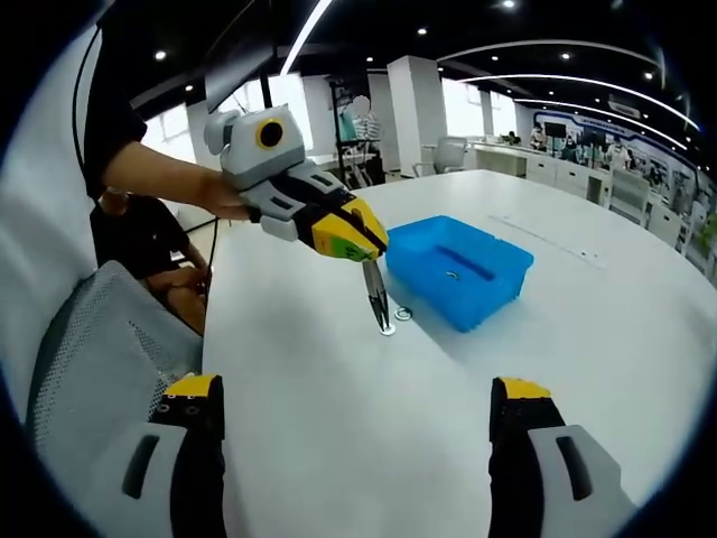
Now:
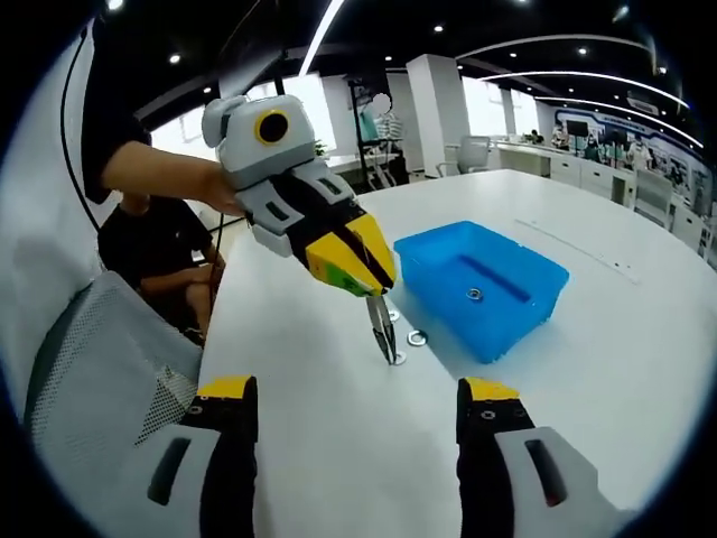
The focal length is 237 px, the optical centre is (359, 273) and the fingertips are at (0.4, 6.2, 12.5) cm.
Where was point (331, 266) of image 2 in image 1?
[335, 238]
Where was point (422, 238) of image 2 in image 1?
[402, 230]
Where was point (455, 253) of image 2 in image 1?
[432, 244]
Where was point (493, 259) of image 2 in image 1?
[466, 248]
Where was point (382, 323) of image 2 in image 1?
[376, 290]
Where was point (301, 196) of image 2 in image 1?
[299, 190]
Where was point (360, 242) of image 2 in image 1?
[358, 216]
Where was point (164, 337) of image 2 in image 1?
[165, 327]
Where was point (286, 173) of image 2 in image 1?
[282, 173]
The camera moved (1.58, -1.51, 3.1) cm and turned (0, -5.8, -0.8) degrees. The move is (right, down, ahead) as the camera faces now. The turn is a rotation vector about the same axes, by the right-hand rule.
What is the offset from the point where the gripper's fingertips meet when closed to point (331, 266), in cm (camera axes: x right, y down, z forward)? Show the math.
Same point in image 1: (335, 238)
Lens distortion: small
With the camera's turn undone = (335, 238) rotated by (0, 5.8, 0.8) degrees = (360, 238)
Parallax in x = 360 - 331 = 29 px
Pixels from centre = 360 - 359 = 1 px
Depth = (focal length · move right - pixels from centre · move ahead) / parallax = (237 · 1.58 - 1 · 3.1) / 29 = (374.46 - 3.1) / 29 = 371.36 / 29 = 12.8 cm
Right of the camera = (x - centre x) · depth / focal length = (331 - 359) · 12.8 / 237 = -1.5 cm
Down from the camera = (y - centre y) · depth / focal length = (266 - 273) · 12.8 / 237 = -0.4 cm
Offset = (right, down, depth) - fingertips = (-1.5, -0.4, 12.8) - (0.4, 6.2, 12.5) = (-1.9, -6.6, 0.3) cm
Between the fingers? no
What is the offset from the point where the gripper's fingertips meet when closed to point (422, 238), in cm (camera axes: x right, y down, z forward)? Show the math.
Same point in image 1: (402, 230)
Lens distortion: small
With the camera's turn undone = (402, 230) rotated by (0, 5.8, 0.8) degrees = (428, 230)
Parallax in y = 230 - 238 = -8 px, too small to triangulate
Estimated depth ≈ 27.9 cm
Right of the camera ≈ 7.7 cm
Down from the camera ≈ -4.3 cm
Offset = (right, down, depth) - fingertips = (7.7, -4.3, 27.9) - (0.4, 6.2, 12.5) = (7.3, -10.5, 15.4) cm
Between the fingers? no
